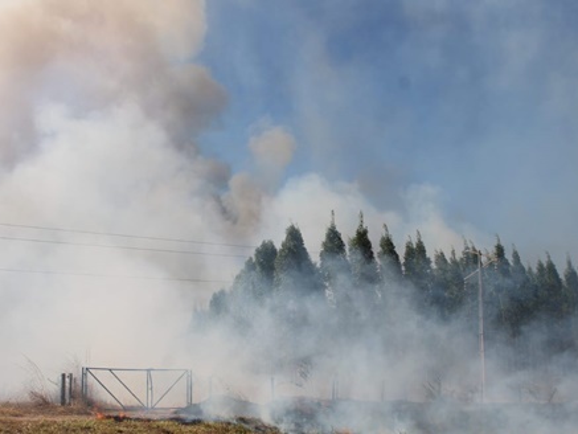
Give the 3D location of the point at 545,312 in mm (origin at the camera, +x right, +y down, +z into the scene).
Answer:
(18596, 6956, 49081)

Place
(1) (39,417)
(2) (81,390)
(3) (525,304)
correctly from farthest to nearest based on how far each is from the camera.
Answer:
(3) (525,304), (2) (81,390), (1) (39,417)

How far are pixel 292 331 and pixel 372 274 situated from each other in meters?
6.22

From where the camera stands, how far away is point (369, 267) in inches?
1604

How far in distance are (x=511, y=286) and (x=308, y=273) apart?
58.7ft

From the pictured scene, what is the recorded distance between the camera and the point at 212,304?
2102 inches

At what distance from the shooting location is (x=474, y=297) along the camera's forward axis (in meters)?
45.2

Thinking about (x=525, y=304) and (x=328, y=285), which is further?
(x=525, y=304)

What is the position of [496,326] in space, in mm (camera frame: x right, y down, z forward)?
(14144, 7438, 46160)

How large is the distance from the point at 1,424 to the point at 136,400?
1266 centimetres

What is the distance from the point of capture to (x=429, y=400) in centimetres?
3670

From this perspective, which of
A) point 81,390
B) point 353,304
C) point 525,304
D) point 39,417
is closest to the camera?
point 39,417

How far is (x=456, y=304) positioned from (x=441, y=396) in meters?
8.68

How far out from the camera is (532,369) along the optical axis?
4367cm

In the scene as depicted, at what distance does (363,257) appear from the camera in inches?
1610

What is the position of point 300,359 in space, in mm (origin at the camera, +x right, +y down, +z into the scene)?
(665, 7884, 37681)

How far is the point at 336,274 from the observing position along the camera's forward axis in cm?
4038

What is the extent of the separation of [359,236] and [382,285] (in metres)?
3.29

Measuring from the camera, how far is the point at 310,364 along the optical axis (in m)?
38.1

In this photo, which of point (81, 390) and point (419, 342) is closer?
point (81, 390)

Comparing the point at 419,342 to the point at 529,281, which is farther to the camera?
the point at 529,281

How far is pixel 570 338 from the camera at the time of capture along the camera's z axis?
1903 inches

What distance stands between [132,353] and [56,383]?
9897 millimetres
